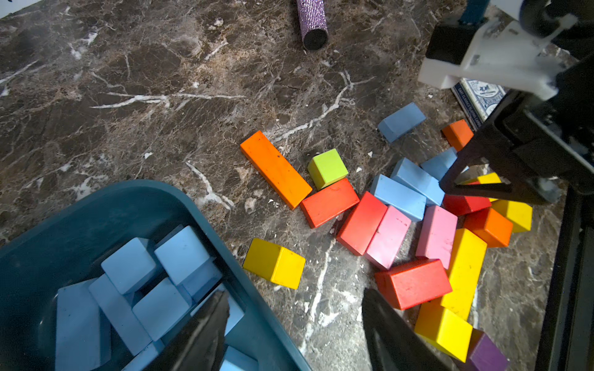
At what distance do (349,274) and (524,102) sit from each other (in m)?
0.190

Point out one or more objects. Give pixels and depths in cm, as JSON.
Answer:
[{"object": "tray", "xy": [161, 185], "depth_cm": 15.4}]

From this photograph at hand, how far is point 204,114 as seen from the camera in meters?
0.252

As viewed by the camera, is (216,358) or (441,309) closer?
(216,358)

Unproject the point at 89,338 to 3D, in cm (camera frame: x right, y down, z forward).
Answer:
(-15.4, 11.3, 15.8)

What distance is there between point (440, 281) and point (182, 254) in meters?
0.234

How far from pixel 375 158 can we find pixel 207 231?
8.47 inches

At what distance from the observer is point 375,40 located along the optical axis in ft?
1.120

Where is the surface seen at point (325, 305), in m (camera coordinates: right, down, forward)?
(0.034, 0.116, 0.206)

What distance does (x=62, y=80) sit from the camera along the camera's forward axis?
0.784ft

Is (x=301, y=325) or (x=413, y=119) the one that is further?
(x=413, y=119)

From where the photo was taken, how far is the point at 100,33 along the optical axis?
26.7cm

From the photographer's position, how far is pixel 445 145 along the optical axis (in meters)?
0.293

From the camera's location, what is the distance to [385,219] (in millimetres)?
227

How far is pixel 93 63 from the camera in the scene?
0.252m

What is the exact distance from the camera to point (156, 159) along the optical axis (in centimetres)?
22.6

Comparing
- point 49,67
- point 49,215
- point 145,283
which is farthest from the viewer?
point 49,67

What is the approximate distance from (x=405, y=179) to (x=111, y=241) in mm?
307
